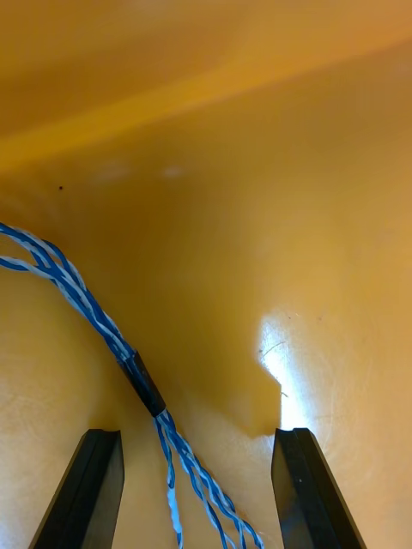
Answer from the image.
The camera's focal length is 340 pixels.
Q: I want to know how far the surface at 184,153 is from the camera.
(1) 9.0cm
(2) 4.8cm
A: (1)
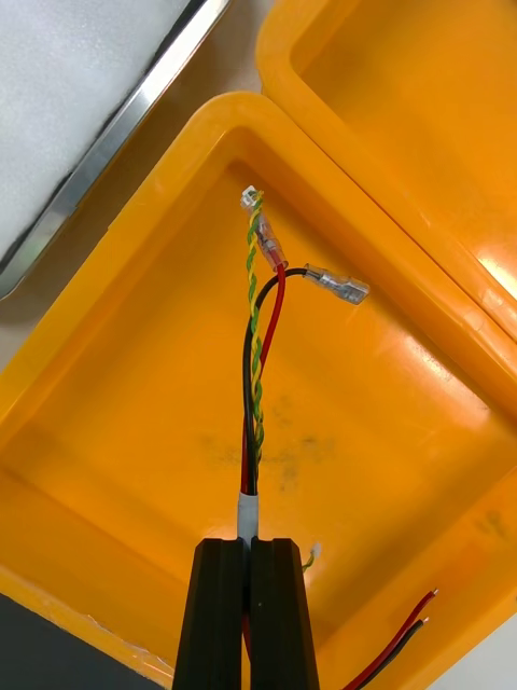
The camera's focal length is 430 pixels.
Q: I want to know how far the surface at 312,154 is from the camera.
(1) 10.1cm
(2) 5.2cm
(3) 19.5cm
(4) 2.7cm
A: (3)
